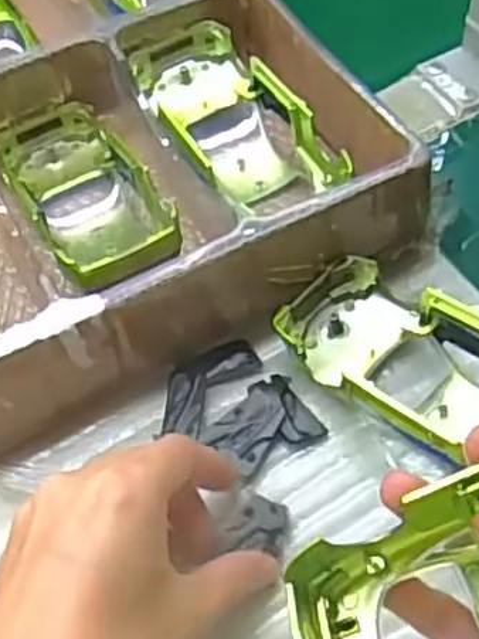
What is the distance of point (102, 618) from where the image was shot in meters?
0.237

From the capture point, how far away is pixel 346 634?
23.1 cm

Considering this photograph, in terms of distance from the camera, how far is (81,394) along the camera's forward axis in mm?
342

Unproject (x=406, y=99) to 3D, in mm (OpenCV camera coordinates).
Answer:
(85, -112, 453)

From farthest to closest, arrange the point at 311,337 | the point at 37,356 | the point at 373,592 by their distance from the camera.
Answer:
the point at 311,337, the point at 37,356, the point at 373,592

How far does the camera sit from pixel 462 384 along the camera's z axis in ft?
1.134

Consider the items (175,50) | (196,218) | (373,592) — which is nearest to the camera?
(373,592)

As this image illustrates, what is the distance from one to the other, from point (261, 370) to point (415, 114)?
0.173m

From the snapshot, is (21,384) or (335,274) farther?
(335,274)

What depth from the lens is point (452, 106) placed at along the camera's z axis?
0.449 m

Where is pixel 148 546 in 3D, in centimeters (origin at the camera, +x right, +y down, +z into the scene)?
(-2.7, 6.8, 25.5)

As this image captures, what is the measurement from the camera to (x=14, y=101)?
417 mm

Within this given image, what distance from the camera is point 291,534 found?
1.038ft

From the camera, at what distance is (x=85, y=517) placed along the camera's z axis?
0.820 feet

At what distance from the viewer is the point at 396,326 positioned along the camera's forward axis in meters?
0.359

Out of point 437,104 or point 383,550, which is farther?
point 437,104

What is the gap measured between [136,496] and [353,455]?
108mm

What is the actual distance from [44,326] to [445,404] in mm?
159

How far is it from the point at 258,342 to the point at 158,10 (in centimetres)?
17.6

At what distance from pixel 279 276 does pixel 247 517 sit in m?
0.105

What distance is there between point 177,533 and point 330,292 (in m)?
0.122

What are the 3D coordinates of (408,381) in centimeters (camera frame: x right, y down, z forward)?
(6.9, 2.6, 35.3)
